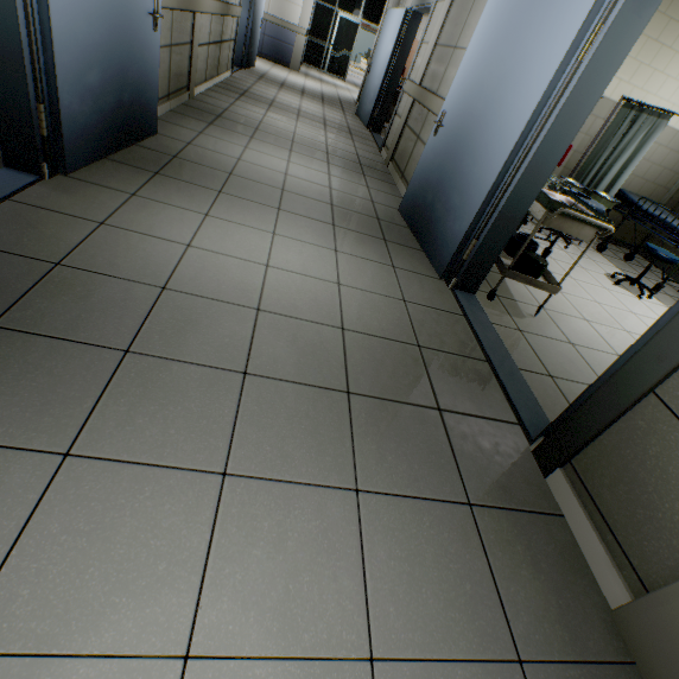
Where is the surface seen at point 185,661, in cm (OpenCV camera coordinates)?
(-38, 80, 98)

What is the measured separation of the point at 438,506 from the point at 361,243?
7.53 ft

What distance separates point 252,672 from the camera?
1.01m

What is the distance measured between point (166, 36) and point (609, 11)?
4.01 meters

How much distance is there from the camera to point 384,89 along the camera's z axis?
7276 mm

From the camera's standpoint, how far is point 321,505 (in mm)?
1395

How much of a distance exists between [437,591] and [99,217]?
2.60 meters

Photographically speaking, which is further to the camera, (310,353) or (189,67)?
(189,67)

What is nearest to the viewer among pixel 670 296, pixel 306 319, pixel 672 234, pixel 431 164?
pixel 306 319

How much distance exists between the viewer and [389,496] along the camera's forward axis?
1511 mm

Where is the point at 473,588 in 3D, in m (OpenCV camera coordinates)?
(0.46, 0.86, 1.35)

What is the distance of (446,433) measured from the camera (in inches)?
73.6

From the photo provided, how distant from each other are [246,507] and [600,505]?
1.43m

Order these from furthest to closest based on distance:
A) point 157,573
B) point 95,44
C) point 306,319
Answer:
point 95,44 → point 306,319 → point 157,573

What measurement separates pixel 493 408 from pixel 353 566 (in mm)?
1235

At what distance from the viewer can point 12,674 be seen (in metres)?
0.88

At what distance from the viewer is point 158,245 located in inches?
90.2

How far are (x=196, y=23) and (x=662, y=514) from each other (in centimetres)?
636

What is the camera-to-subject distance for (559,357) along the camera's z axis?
285 centimetres

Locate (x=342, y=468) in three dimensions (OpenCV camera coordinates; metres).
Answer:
(0.01, 0.51, 1.54)

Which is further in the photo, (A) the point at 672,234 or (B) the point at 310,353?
(A) the point at 672,234

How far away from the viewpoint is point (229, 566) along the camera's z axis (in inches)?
45.8

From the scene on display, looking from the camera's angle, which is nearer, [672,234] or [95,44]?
[95,44]
